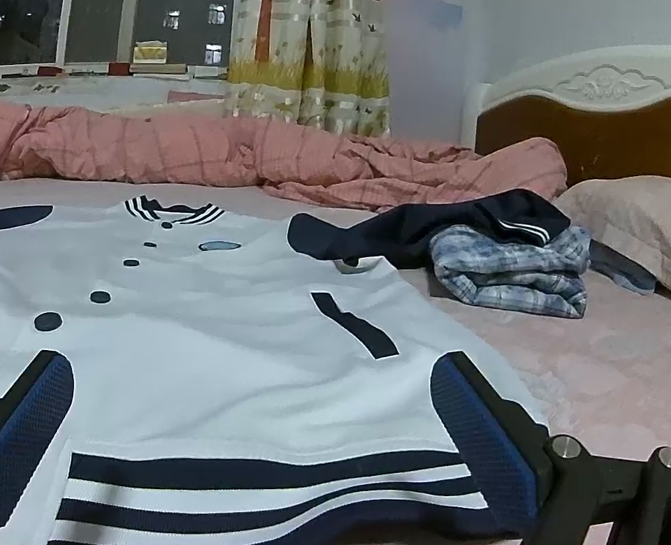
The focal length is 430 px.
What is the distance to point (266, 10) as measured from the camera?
4.075 ft

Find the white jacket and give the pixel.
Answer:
(184, 339)

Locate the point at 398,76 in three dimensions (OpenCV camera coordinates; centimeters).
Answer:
(27.1, -75.7, 156.3)

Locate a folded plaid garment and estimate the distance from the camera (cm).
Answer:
[512, 270], 44.0 cm

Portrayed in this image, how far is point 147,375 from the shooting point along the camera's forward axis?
0.683 ft

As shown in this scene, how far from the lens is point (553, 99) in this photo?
119.3cm

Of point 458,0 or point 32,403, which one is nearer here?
point 32,403

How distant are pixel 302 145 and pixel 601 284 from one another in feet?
2.744

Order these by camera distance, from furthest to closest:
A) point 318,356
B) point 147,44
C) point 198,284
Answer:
point 147,44, point 198,284, point 318,356

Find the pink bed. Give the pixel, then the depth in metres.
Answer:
[602,386], 0.275 metres

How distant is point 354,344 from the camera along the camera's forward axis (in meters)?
0.291

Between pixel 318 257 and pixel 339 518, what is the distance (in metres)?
0.457

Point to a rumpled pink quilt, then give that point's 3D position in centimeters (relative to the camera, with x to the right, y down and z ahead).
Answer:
(254, 161), at (-22.7, -31.6, 117.8)

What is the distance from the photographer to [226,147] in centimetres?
117.4

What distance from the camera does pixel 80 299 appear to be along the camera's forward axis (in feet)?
1.045

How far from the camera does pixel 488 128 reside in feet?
5.031

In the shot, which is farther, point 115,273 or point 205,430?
point 115,273

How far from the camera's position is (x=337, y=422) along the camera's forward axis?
207 millimetres

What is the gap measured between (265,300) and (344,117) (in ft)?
3.903

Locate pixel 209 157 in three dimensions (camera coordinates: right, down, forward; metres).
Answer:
(-0.351, -0.324, 1.145)

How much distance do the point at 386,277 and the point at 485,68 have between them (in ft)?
5.001
